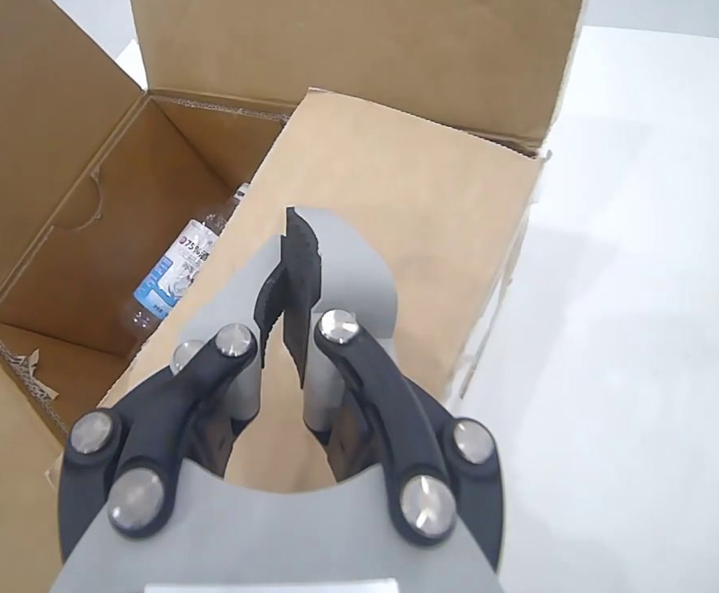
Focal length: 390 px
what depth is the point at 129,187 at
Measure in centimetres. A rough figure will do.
The point at 129,187 sits about 30 cm away.
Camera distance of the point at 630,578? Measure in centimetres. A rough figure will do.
About 26 cm from the camera.
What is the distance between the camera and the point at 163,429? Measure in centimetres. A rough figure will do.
Its depth is about 7 cm.
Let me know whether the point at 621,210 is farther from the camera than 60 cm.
nope
